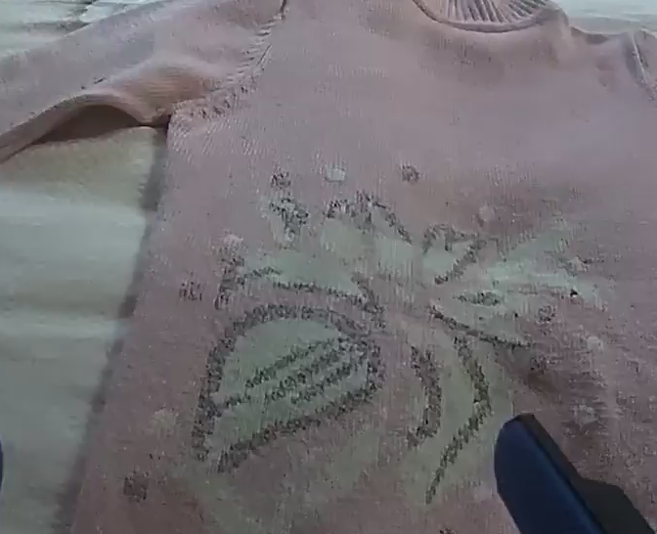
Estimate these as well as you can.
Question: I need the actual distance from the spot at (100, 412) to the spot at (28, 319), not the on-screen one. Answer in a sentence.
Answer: The segment joining the spot at (100, 412) and the spot at (28, 319) has a length of 6.6 cm.

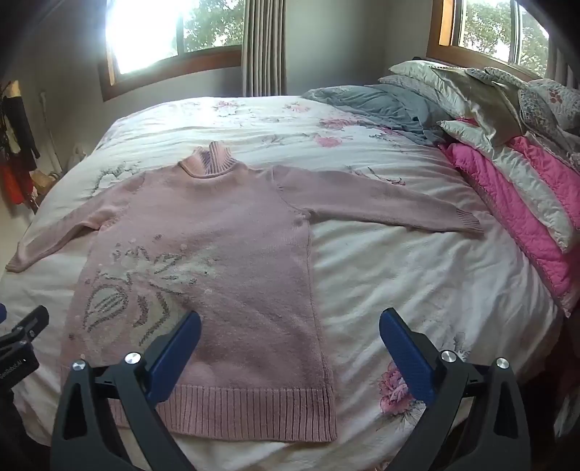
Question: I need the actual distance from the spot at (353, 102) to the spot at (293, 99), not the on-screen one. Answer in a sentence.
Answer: The segment joining the spot at (353, 102) and the spot at (293, 99) has a length of 33.1 cm.

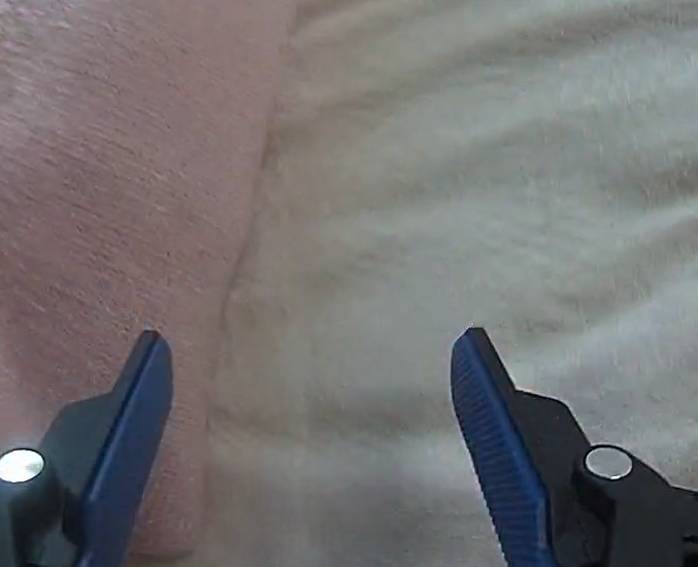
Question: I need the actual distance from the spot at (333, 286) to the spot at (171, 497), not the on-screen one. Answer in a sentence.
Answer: The segment joining the spot at (333, 286) and the spot at (171, 497) has a length of 7.8 cm.

